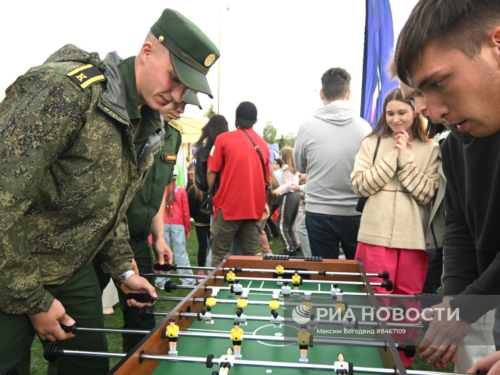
Q: Let me know the depth of the metal rod near (x=271, y=365). Answer in m. Tell me briefly.
A: The camera is 1.14 m from the metal rod near (x=271, y=365).
Q: What is the Euclidean distance between the yellow foosball figure near (x=172, y=337) and the pink trousers near (x=400, y=278)? Answer in m. Tell me briefly.
A: I get 1.07 m.
Q: Measure the yellow foosball figure near (x=172, y=337) for me, longest side. Answer in m. Tell me briefly.
A: I'd say 0.09 m.
Q: Tell me how wide the yellow foosball figure near (x=172, y=337) is. Answer in m. Tell me briefly.
A: Close to 0.03 m.
Q: In this picture, how far from the camera is the white foosball figure near (x=226, y=365)? Answer in m. Tell me briefly.
A: About 1.18 m.
